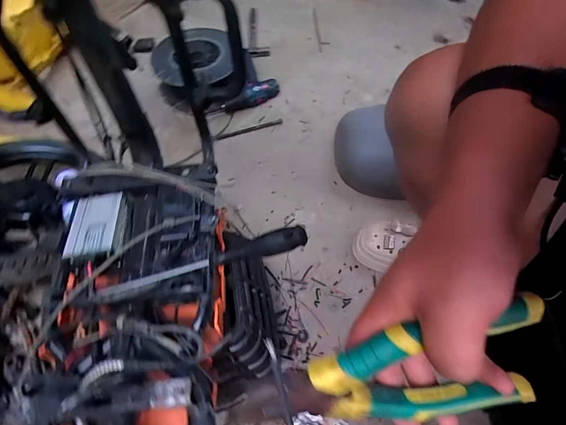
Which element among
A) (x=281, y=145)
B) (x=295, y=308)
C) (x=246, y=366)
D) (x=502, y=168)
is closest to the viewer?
(x=502, y=168)

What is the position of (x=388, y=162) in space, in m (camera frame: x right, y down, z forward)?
(0.257, -0.122, 0.825)

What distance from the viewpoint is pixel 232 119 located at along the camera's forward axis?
1.036 meters

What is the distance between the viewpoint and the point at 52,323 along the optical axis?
0.419 metres

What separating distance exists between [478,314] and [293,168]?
790mm

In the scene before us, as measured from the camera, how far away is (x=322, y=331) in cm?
69.2

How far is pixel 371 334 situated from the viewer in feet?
0.688

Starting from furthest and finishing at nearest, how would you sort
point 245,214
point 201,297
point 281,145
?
point 281,145, point 245,214, point 201,297

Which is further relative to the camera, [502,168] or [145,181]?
[145,181]

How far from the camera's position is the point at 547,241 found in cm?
33.8

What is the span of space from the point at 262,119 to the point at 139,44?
22.80 inches

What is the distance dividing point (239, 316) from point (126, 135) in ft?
1.041

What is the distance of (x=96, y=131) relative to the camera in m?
0.503

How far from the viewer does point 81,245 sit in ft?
1.519

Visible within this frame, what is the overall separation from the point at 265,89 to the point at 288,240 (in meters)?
0.839

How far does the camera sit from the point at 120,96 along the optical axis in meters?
0.459

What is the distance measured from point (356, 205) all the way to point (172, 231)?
0.529 metres

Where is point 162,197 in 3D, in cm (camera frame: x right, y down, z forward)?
(-18.3, -2.3, 51.5)

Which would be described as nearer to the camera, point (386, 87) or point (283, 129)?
point (283, 129)

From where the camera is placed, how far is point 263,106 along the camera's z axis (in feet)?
3.562

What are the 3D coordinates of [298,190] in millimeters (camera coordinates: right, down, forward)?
(42, -57, 896)

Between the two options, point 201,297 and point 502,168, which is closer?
point 502,168

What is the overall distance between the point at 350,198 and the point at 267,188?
0.723 feet
